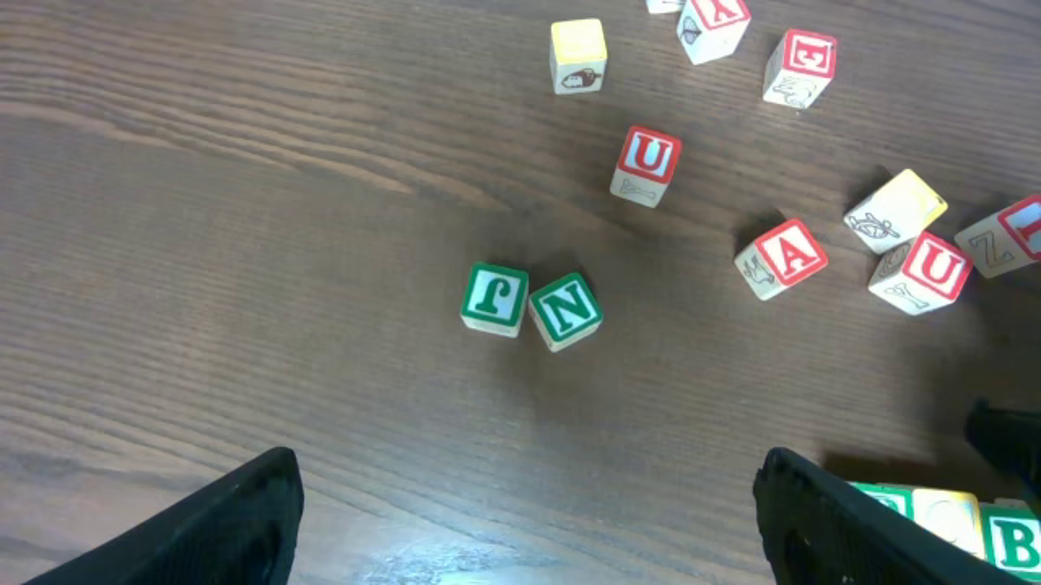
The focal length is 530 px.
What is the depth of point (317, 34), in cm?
35.3
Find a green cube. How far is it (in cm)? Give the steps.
Pixel: (561, 303)
Edges: (537, 326), (595, 297)
Size in pixels = sqrt((595 - 537)^2 + (326 - 297)^2) = 65 px
Physical size ≈ 3.3 cm
Depth = focal length * physical size / size in pixels = 530 * 3.3 / 65 = 26.9 cm
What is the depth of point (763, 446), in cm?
28.0
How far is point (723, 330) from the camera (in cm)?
29.6
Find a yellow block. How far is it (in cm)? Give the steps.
Pixel: (579, 46)
Edges: (554, 44), (604, 38)
Size in pixels = sqrt((604 - 554)^2 + (44 - 38)^2) = 50 px
Physical size ≈ 3.0 cm
Depth = focal length * physical size / size in pixels = 530 * 3.0 / 50 = 31.8 cm
